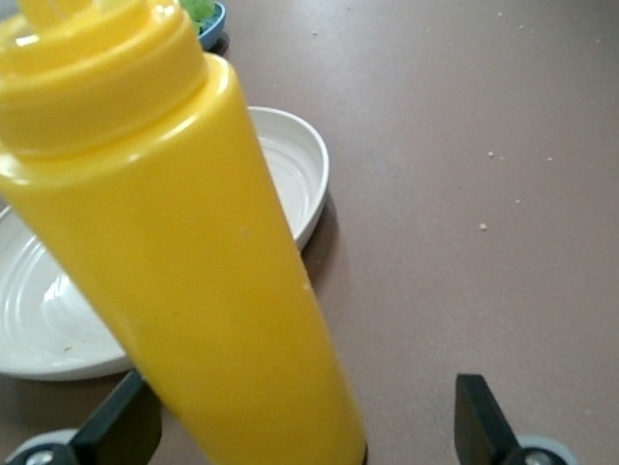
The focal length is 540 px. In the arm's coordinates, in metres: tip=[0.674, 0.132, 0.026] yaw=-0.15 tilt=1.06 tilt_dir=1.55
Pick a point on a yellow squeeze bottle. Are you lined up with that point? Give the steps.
Yellow squeeze bottle: pixel (126, 155)
Going straight down, the gripper lands at: (313, 387)
Error right in the picture: about 0.001 m
Error up in the picture: about -0.025 m, after correcting for the viewing angle (in raw pixels, the point is above the landing spot)
Picture right, in the arm's axes = (cos(yaw), sin(yaw)) = (cos(-0.15), sin(-0.15)) = (0.989, -0.149)
Picture up, in the arm's axes = (-sin(yaw), cos(yaw)) = (0.149, 0.989)
Move = error right * picture right + error up * picture up = 0.001 * (0.989, -0.149) + (-0.025) * (0.149, 0.989) = (-0.003, -0.025) m
New position = tip + move = (0.674, 0.132) + (-0.003, -0.025) = (0.671, 0.107) m
Distance to move = sqrt((-0.003)^2 + (-0.025)^2) = 0.025 m
Lined up (within 0.02 m)? 0.025 >= 0.02, so no
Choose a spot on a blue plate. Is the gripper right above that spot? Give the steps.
Blue plate: pixel (214, 25)
Going straight down, the gripper lands at: (313, 387)
Error right in the picture: about -0.112 m
Error up in the picture: about 0.405 m
Picture right, in the arm's axes = (cos(yaw), sin(yaw)) = (cos(-0.15), sin(-0.15)) = (0.989, -0.149)
Picture up, in the arm's axes = (-sin(yaw), cos(yaw)) = (0.149, 0.989)
Move = error right * picture right + error up * picture up = -0.112 * (0.989, -0.149) + 0.405 * (0.149, 0.989) = (-0.050, 0.417) m
New position = tip + move = (0.674, 0.132) + (-0.050, 0.417) = (0.624, 0.549) m
Distance to move = sqrt((-0.050)^2 + 0.417^2) = 0.420 m
Lined up (within 0.02 m)? 0.420 >= 0.02, so no
